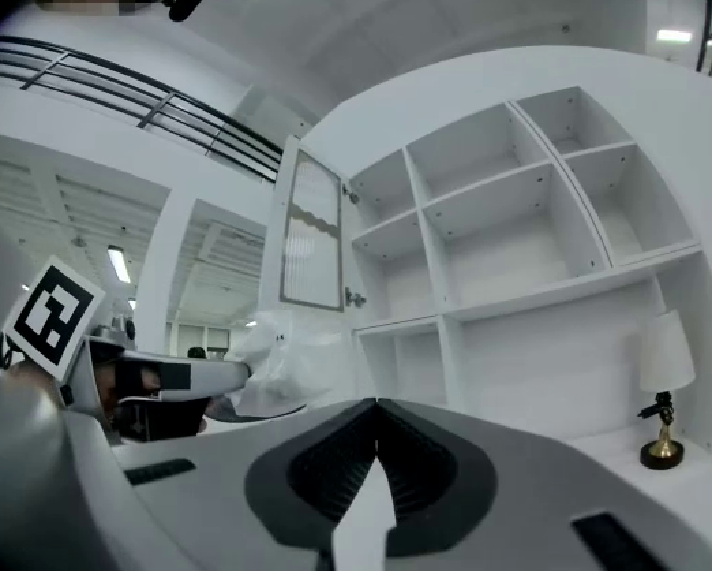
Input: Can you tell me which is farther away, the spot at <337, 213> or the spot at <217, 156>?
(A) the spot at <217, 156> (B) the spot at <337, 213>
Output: (A) the spot at <217, 156>
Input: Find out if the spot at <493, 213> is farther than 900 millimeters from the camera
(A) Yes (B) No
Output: (B) No
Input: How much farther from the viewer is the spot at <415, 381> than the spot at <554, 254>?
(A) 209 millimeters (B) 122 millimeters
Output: (A) 209 millimeters
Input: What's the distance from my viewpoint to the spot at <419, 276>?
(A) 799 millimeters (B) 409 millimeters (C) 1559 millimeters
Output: (A) 799 millimeters
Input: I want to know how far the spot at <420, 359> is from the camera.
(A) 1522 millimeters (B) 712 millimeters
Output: (B) 712 millimeters
